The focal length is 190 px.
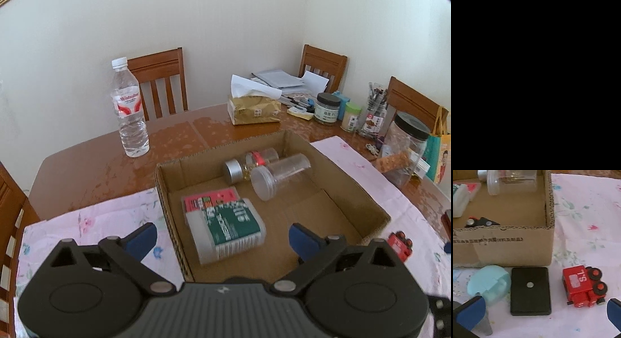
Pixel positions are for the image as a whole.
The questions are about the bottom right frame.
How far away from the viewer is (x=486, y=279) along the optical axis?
9.05 inches

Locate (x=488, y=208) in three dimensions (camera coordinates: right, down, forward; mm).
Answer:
(-86, -81, 323)

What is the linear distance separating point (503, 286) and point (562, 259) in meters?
0.10

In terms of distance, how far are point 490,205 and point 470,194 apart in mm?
50

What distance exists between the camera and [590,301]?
216mm

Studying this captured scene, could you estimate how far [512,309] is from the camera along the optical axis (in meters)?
0.22

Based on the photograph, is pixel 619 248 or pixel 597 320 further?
pixel 619 248

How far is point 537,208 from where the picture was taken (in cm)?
31.7

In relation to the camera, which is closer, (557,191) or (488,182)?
(488,182)

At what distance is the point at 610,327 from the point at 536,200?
242 mm

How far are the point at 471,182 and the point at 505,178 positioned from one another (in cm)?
11.6

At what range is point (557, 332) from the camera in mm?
212

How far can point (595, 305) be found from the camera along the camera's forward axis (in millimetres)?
231

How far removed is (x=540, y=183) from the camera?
1.222 ft

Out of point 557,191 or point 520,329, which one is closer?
point 520,329

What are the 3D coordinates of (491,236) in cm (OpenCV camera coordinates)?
(-5.1, -2.0, 20.9)

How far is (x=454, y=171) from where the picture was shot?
1.232 ft
